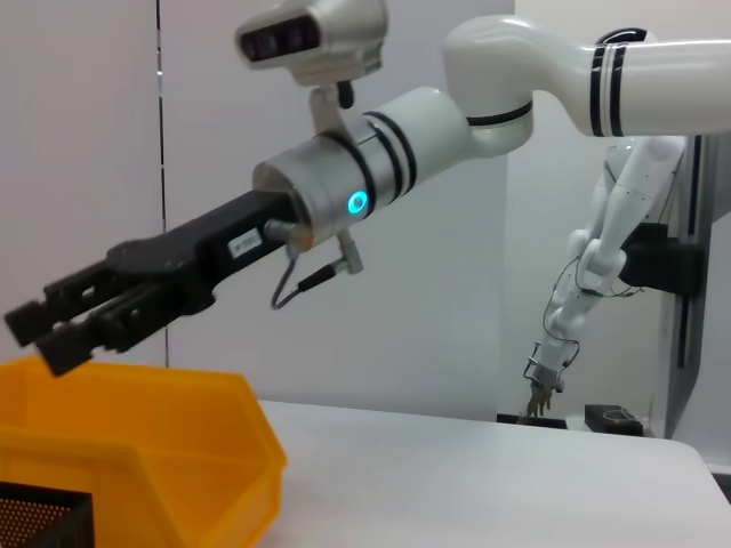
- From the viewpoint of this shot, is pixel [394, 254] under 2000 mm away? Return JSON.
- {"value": true}
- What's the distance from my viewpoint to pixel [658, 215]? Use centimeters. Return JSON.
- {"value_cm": 207.5}
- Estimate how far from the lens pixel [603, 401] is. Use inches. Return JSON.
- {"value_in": 98.4}
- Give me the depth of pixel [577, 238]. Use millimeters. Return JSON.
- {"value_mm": 2161}
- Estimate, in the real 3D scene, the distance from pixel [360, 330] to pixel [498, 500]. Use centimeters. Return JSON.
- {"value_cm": 28.4}
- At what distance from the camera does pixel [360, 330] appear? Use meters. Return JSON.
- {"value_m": 0.812}
